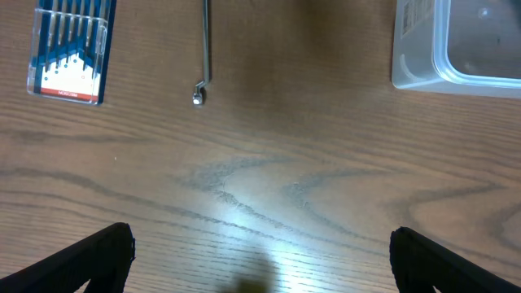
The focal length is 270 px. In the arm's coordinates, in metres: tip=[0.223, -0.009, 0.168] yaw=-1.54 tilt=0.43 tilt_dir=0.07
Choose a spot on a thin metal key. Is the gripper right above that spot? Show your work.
Thin metal key: at (198, 98)
Where the gripper would land: (265, 175)
Gap right in the picture ≈ -0.069 m
Gap up in the picture ≈ 0.079 m
Picture right, in the arm's axes = (cos(yaw), sin(yaw)) = (cos(-1.54), sin(-1.54)) = (0.031, -1.000)
Picture up, in the arm's axes = (-sin(yaw), cos(yaw)) = (1.000, 0.031)
Move = gap right × picture right + gap up × picture up = -0.069 × (0.031, -1.000) + 0.079 × (1.000, 0.031) = (0.077, 0.071) m
Target = tip + move = (0.223, -0.009) + (0.077, 0.071) = (0.300, 0.062) m
Length of the move = √(0.077² + 0.071²) = 0.105 m
Lined up (within 0.02 m)? 0.105 ≥ 0.02, so no
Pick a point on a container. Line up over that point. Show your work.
Container: at (457, 54)
Where the gripper would land: (265, 175)
Gap right in the picture ≈ 0.191 m
Gap up in the picture ≈ 0.124 m
Picture right, in the arm's axes = (cos(yaw), sin(yaw)) = (cos(-1.54), sin(-1.54)) = (0.031, -1.000)
Picture up, in the arm's axes = (-sin(yaw), cos(yaw)) = (1.000, 0.031)
Move = gap right × picture right + gap up × picture up = 0.191 × (0.031, -1.000) + 0.124 × (1.000, 0.031) = (0.130, -0.187) m
Target = tip + move = (0.223, -0.009) + (0.130, -0.187) = (0.353, -0.196) m
Length of the move = √(0.130² + (-0.187)²) = 0.228 m
Lined up to begin with (within 0.02 m)? 0.228 ≥ 0.02, so no
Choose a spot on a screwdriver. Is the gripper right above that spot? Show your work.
Screwdriver: at (51, 37)
Where the gripper would land: (265, 175)
Gap right in the picture ≈ -0.223 m
Gap up in the picture ≈ 0.141 m
Picture right, in the arm's axes = (cos(yaw), sin(yaw)) = (cos(-1.54), sin(-1.54)) = (0.031, -1.000)
Picture up, in the arm's axes = (-sin(yaw), cos(yaw)) = (1.000, 0.031)
Move = gap right × picture right + gap up × picture up = -0.223 × (0.031, -1.000) + 0.141 × (1.000, 0.031) = (0.134, 0.227) m
Target = tip + move = (0.223, -0.009) + (0.134, 0.227) = (0.357, 0.218) m
Length of the move = √(0.134² + 0.227²) = 0.264 m
Lined up (within 0.02 m)? 0.264 ≥ 0.02, so no
